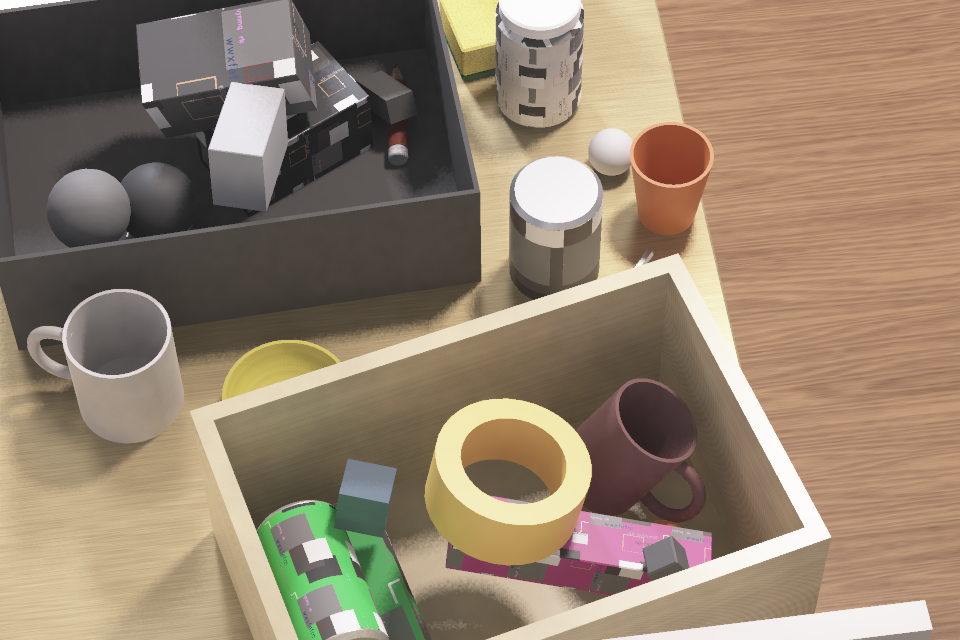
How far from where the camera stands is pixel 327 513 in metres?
1.785

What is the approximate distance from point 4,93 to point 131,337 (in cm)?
29.3

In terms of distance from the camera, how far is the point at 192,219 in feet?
6.618

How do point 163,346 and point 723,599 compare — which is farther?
point 163,346

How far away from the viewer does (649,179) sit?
1.992 meters

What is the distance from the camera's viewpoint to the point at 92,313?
1.923 m

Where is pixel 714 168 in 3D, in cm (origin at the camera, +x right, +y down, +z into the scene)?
(29.2, -18.9, 307.4)

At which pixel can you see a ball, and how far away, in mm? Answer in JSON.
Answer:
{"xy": [610, 151], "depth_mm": 2062}

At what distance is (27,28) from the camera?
206.3 centimetres

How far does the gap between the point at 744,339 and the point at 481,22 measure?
2.932 ft

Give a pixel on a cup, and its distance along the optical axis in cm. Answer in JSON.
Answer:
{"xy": [670, 175], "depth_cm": 206.6}

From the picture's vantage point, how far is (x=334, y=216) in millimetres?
1924

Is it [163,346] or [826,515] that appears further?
[826,515]

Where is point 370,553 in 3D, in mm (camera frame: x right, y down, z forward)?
(-81, 172, 1819)

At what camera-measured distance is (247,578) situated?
1.729 metres

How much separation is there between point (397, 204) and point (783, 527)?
40.7 cm

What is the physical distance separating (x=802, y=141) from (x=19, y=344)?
1375mm

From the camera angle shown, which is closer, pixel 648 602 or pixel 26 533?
pixel 648 602

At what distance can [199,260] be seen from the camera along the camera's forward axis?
1940 mm
